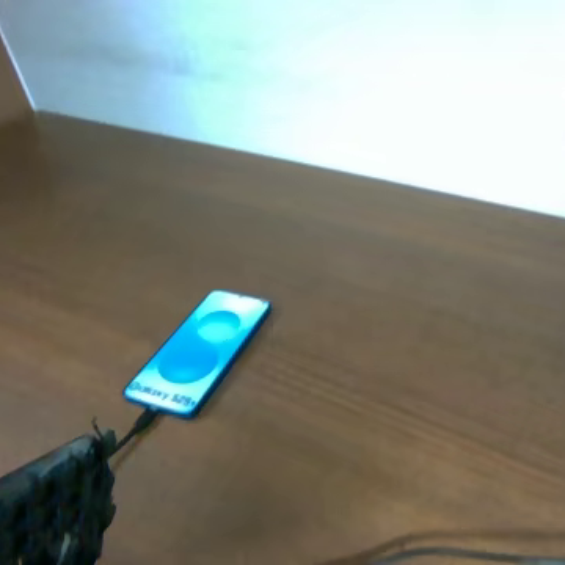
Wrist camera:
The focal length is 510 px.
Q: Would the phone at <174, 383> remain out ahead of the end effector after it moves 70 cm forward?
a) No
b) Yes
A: a
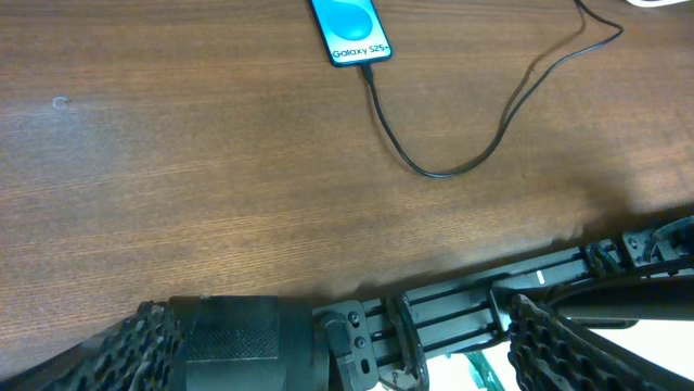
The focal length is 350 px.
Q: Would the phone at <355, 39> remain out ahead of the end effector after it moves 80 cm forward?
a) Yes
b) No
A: b
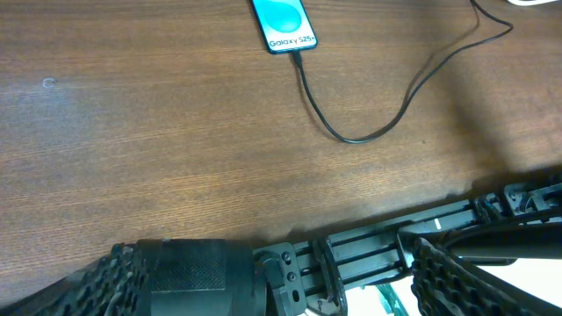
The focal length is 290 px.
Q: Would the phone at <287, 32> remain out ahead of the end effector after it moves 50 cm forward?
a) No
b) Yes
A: a
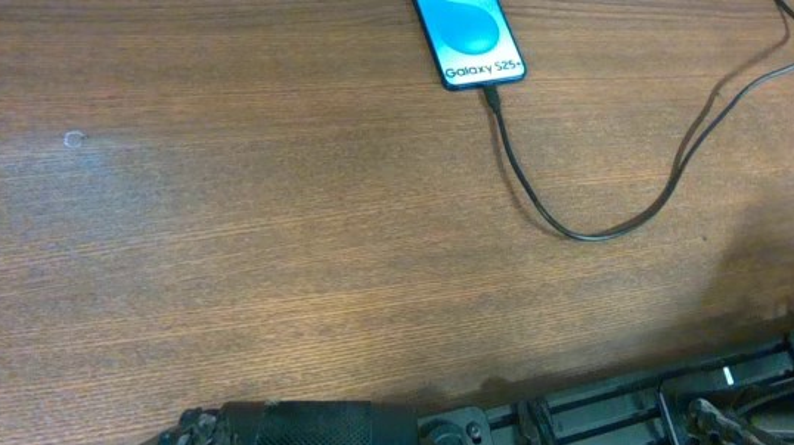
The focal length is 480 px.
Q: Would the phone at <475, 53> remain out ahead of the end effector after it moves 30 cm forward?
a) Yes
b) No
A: a
